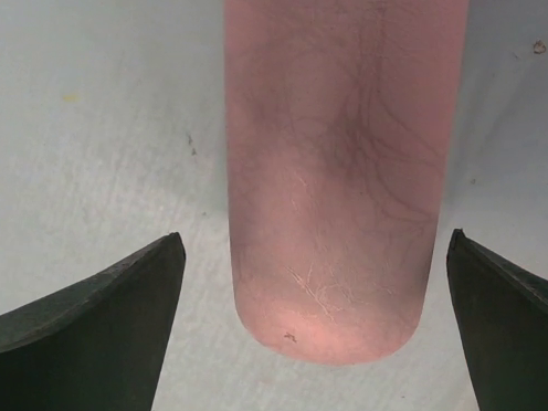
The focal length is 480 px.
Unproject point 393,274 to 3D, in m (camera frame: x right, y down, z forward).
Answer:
(0.034, 0.019, 0.131)

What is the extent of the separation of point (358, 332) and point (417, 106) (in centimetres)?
6.8

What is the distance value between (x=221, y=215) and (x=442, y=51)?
0.096 metres

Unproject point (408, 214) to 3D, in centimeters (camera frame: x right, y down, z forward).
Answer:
(3.5, 0.2, 12.3)

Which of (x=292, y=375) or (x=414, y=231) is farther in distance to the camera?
(x=292, y=375)

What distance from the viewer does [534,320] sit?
0.086m

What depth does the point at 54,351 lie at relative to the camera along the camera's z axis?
0.264 feet

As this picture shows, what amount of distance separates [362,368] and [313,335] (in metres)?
0.063

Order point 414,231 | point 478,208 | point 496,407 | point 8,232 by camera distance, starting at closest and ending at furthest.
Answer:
1. point 496,407
2. point 414,231
3. point 478,208
4. point 8,232

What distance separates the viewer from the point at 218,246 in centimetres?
17.9

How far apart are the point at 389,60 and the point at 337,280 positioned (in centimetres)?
6.0

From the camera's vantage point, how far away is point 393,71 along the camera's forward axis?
0.108 m

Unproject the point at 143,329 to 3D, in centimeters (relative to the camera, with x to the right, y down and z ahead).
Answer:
(-3.1, 3.0, 11.9)

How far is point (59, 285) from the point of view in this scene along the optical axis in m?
0.194

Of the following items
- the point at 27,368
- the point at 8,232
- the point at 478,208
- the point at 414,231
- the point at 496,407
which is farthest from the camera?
the point at 8,232

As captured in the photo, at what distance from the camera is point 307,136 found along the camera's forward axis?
0.384 ft

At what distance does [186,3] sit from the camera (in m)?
0.147

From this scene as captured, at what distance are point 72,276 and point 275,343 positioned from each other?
89 millimetres

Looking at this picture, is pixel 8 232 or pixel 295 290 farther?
pixel 8 232

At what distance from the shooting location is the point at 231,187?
13.7cm

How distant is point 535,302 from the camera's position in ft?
0.288

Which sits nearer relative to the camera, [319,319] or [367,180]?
[367,180]

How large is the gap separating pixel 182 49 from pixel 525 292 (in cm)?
12.0
